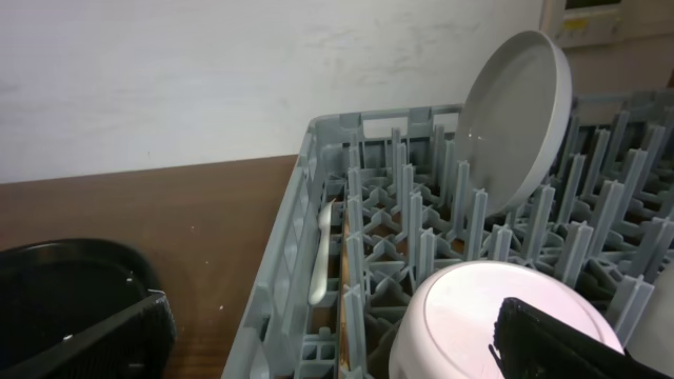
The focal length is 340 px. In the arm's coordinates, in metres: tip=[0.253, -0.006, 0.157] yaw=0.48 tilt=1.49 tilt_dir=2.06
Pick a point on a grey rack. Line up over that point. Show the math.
Grey rack: pixel (588, 233)
Going straight down, the gripper lands: below the picture
Gap right in the picture ≈ 0.166 m
Gap up in the picture ≈ 0.124 m
Picture right, in the arm's axes = (cos(yaw), sin(yaw)) = (cos(0.48), sin(0.48)) = (0.887, 0.462)
Picture up, in the arm's axes = (-sin(yaw), cos(yaw)) = (-0.462, 0.887)
Move = gap right · picture right + gap up · picture up = 0.166 · (0.887, 0.462) + 0.124 · (-0.462, 0.887) = (0.090, 0.187) m
Goal = tip + move = (0.253, -0.006) + (0.090, 0.187) = (0.343, 0.181) m
Length of the move = √(0.090² + 0.187²) = 0.208 m
Lined up before moving (within 0.02 m)? 0.208 ≥ 0.02, so no
